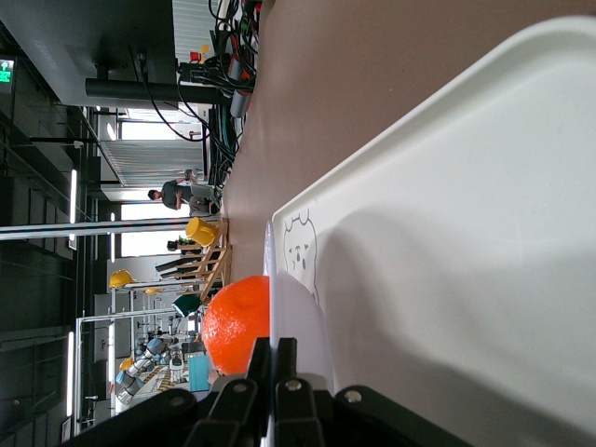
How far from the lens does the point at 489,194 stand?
0.416 ft

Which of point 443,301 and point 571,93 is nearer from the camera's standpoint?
point 571,93

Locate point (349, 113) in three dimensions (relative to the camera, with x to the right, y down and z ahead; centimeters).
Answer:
(3.4, -7.7, 24.8)

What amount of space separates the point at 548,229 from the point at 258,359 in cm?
10.7

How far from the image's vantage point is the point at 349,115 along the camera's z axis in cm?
24.8

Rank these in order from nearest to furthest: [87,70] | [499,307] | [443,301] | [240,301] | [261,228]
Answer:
[499,307] → [443,301] → [240,301] → [261,228] → [87,70]

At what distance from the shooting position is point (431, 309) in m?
0.161

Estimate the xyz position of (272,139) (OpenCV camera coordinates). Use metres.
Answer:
(-0.037, -0.114, 0.480)

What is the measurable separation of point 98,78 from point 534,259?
0.944m

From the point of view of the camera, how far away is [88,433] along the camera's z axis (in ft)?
0.312

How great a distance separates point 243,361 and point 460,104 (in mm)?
164

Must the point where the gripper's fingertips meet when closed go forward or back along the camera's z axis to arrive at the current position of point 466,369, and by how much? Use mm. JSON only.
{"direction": "back", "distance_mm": 23}

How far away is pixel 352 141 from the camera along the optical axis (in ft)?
0.801

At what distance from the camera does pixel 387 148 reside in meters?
0.187

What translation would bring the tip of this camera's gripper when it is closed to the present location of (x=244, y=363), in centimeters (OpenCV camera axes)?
(-2.0, 1.6, 3.3)

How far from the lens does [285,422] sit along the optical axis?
0.092m

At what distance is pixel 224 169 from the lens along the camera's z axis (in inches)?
43.98

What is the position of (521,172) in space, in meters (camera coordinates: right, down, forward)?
(0.070, -0.017, 0.113)

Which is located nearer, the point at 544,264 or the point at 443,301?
the point at 544,264

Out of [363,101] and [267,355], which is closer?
[267,355]

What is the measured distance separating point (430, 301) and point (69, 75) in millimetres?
986

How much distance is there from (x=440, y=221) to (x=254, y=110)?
50.9 centimetres

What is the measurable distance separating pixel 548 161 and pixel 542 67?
2.7 cm

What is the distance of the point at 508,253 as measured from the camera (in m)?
0.119

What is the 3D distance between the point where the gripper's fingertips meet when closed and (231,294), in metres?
0.069

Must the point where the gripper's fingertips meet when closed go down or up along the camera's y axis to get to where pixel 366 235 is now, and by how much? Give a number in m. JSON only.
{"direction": "up", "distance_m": 0.054}

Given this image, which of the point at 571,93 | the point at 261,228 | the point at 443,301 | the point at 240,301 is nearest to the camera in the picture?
the point at 571,93
